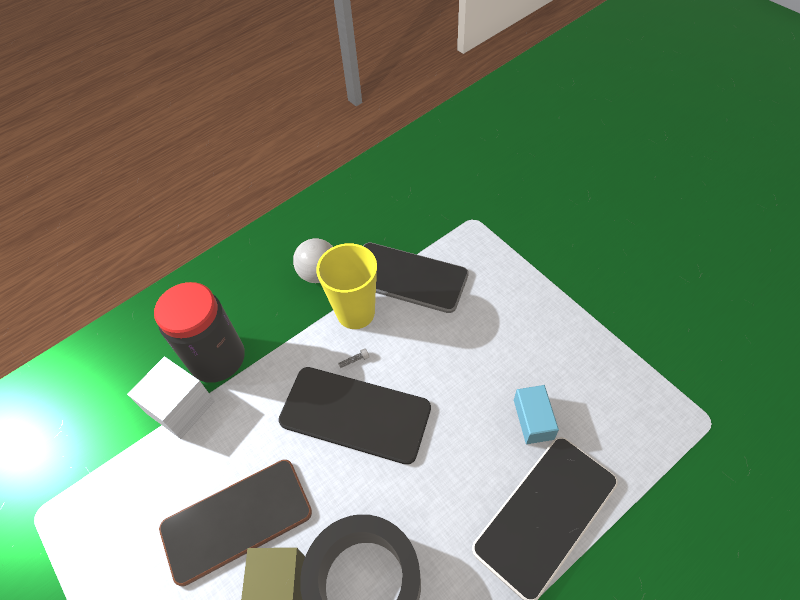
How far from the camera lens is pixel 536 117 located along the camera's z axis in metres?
0.93

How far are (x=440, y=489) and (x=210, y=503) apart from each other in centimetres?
23.8

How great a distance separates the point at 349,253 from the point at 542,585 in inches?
15.67

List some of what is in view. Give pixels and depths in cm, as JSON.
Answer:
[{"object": "cup", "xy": [348, 275], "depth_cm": 72.4}, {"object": "phone", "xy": [544, 518], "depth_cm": 59.7}]

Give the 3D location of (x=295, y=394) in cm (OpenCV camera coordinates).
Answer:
(-11.9, 10.8, 68.3)

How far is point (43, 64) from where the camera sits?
8.248 ft

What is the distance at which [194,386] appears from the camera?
64.3cm

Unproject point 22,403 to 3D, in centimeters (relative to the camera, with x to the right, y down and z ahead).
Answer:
(-44.3, 12.1, 70.3)

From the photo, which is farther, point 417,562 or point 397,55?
point 397,55

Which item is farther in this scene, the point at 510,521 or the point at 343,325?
the point at 343,325

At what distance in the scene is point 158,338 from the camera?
74.4cm

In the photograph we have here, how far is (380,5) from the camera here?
264.0cm

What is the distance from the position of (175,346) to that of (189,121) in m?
1.88

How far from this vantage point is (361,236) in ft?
2.69

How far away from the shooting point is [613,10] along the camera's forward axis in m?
1.08

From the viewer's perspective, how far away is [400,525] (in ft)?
1.99

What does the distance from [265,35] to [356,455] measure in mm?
2364
